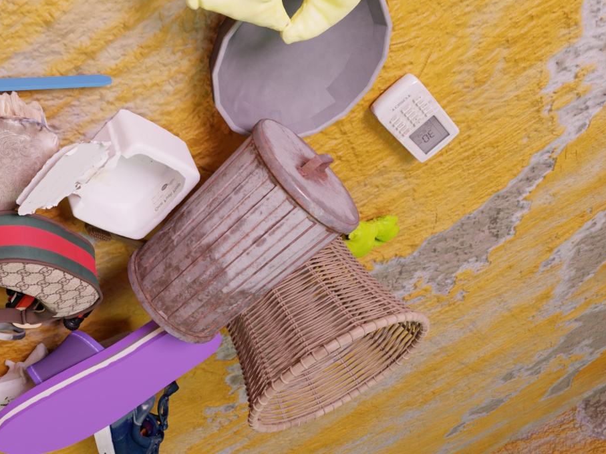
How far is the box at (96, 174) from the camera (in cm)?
56.6
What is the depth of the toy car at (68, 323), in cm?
68.6
